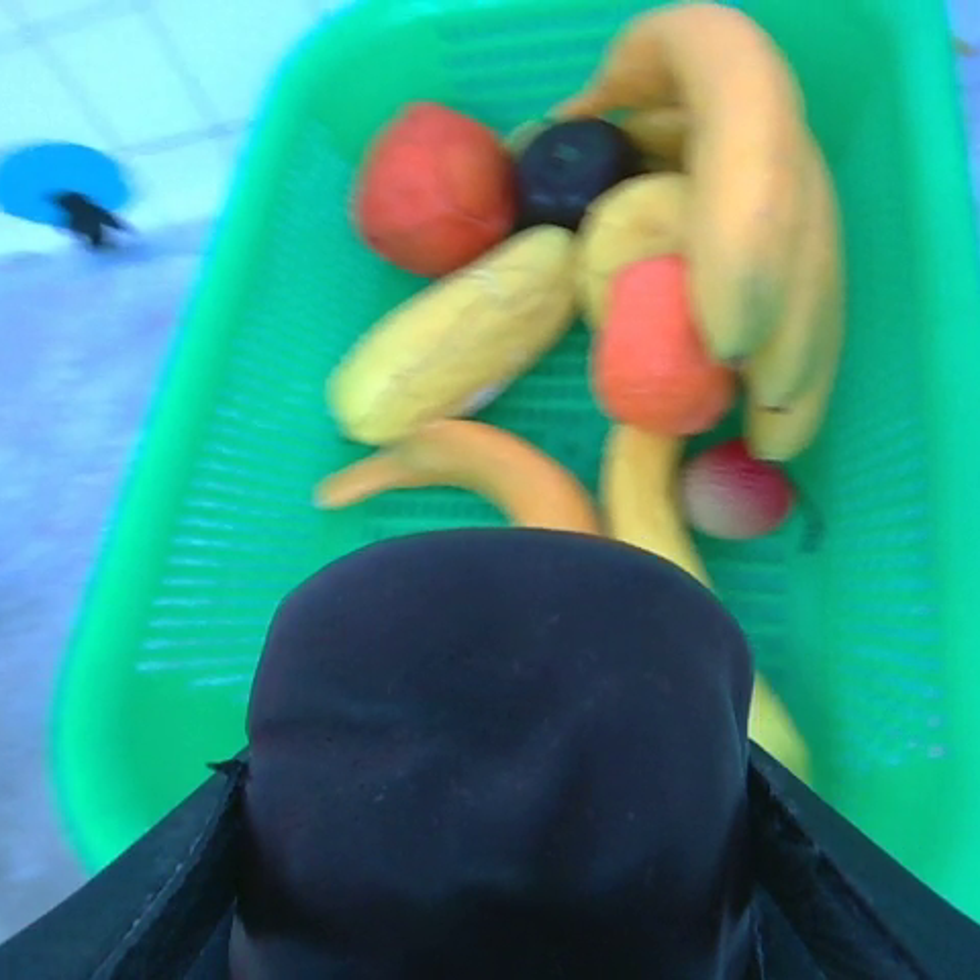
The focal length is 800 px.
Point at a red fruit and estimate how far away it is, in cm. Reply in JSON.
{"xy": [738, 499], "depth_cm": 28.4}
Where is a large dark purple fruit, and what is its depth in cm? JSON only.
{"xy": [574, 158], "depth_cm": 33.9}
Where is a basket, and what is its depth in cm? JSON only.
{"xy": [889, 633], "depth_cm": 23.2}
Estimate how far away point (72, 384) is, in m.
0.434
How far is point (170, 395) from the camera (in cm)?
28.3
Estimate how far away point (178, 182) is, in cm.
47.1
